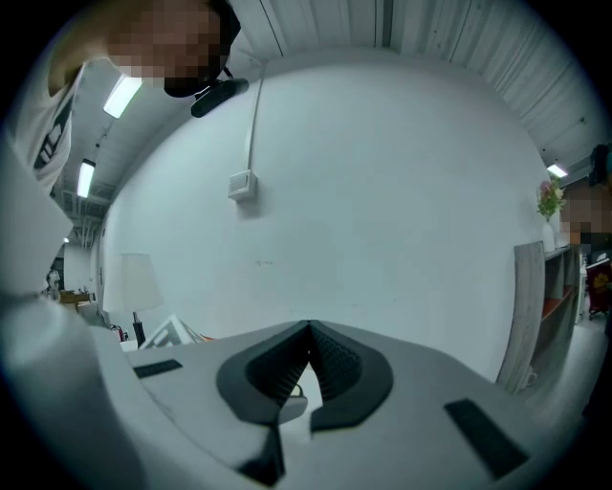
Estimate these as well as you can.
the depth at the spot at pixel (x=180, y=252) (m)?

Seen from the camera, the spot at pixel (x=180, y=252) lies at a depth of 0.526m.

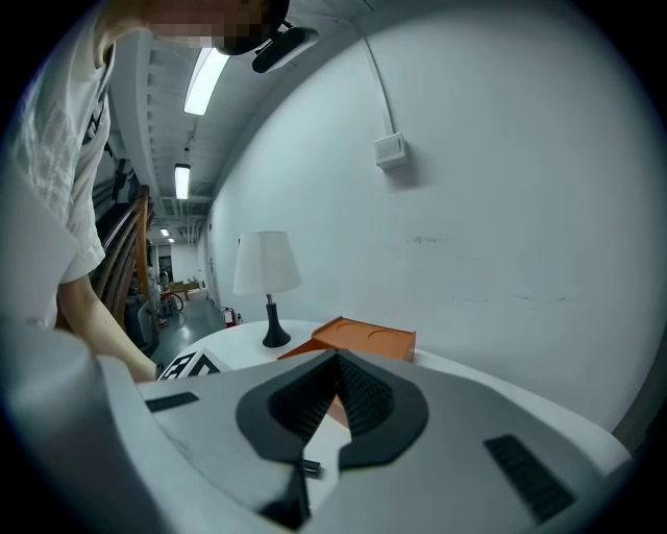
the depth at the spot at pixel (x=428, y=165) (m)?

Seen from the camera, the spot at pixel (x=428, y=165) lies at a depth of 0.338m.

